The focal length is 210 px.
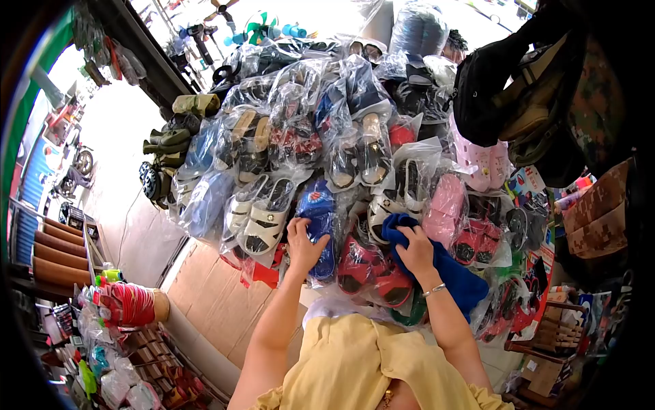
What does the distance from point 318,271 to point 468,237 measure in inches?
15.84

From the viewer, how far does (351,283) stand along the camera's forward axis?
481mm

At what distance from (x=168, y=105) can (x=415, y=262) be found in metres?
1.271

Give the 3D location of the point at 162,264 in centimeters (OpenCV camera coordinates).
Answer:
(-143.5, 51.5, 143.5)

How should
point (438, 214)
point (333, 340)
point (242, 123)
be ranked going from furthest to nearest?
point (242, 123) → point (438, 214) → point (333, 340)

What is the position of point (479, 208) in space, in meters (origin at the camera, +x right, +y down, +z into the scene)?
(0.462, 0.005, 0.486)

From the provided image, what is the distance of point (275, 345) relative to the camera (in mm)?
344

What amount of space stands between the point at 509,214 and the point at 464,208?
229 mm

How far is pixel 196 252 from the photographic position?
1.469 meters

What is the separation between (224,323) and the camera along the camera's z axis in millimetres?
1229

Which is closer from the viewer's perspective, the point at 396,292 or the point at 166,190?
the point at 396,292

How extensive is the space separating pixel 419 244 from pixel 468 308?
0.288m

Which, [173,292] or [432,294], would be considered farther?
[173,292]

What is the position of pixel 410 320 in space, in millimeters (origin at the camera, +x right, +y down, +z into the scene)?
(229, 293, 450)

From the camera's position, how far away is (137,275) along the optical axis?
4.426 ft

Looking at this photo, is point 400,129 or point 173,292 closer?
point 400,129

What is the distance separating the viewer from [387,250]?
511 millimetres

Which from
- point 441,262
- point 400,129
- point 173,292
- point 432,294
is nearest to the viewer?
point 432,294

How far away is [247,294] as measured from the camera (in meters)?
1.316

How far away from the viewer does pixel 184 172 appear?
67.4 cm

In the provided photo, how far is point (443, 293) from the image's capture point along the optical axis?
1.195 ft

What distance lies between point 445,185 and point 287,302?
0.492 metres

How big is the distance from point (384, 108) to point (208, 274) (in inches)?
63.58
